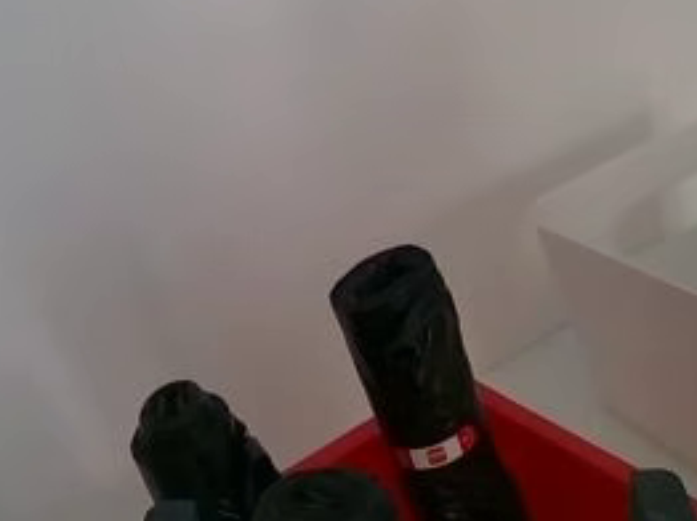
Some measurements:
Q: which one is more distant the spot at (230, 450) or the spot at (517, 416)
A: spot at (517, 416)
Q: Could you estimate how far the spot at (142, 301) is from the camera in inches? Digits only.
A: 20.8
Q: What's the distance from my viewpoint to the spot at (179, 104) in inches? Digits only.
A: 20.1
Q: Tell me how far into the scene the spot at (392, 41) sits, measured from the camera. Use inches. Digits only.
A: 21.9
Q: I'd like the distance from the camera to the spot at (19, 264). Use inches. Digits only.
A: 19.4
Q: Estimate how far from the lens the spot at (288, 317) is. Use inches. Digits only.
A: 22.4
